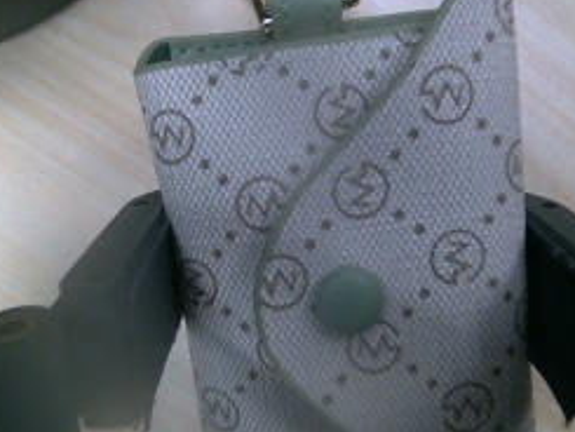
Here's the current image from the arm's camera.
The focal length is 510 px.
Query: 1.5 inches — is the pouch near (346, 252) closer than that to the camera?
Result: No.
Query: Estimate the true distance between the surface at (71, 83) and the pouch near (346, 252). No need to be exact.
Result: About 3 inches.
Query: Report the depth value at the surface at (498, 343). No need to be exact.
Result: About 3 inches.
Query: Let me know whether the surface at (423, 282) is farther from the camera than 5.1 inches.
Result: No.
